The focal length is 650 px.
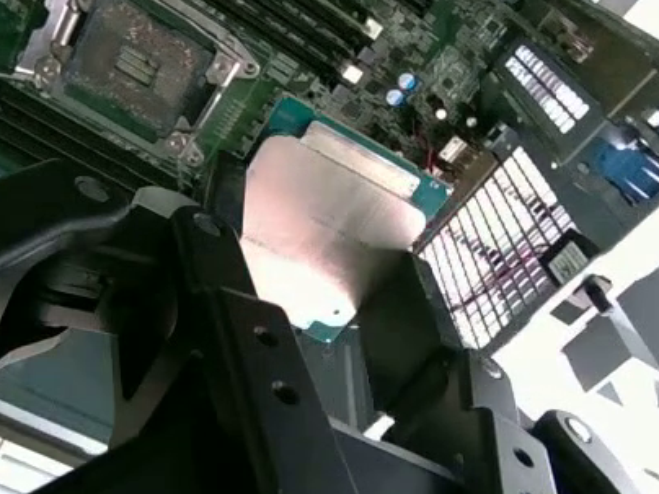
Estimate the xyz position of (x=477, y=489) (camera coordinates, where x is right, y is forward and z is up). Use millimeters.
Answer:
(20, 88, -33)

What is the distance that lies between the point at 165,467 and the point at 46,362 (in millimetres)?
223

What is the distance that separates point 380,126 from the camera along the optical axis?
1.082 feet

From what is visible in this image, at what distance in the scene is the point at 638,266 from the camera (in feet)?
0.655

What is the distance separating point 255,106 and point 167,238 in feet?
0.738

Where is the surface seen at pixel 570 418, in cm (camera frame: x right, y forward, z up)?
(4.2, 11.6, -3.0)

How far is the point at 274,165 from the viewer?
138mm

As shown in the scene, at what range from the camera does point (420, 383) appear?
0.127m

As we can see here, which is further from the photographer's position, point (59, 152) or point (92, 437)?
point (59, 152)

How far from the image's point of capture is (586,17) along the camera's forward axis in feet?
0.864

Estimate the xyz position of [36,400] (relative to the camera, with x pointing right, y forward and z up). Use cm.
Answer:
(-11.2, 23.7, -5.9)

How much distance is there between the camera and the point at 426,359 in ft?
0.418

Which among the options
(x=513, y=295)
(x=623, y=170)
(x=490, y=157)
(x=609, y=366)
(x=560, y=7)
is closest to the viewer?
(x=623, y=170)

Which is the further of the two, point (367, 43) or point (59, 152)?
point (59, 152)

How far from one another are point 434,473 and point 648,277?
0.338 meters

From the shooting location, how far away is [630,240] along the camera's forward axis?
0.637 feet

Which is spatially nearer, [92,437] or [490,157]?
[92,437]

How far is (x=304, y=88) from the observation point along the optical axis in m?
0.318

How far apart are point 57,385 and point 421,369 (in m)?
0.182

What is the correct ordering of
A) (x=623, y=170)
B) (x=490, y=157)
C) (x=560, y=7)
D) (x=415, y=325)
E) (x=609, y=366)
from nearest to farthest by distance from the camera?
(x=415, y=325)
(x=623, y=170)
(x=560, y=7)
(x=490, y=157)
(x=609, y=366)

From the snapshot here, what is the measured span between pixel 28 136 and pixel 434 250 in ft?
0.697

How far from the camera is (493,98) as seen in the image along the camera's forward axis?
316 millimetres

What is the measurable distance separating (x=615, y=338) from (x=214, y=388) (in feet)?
1.229
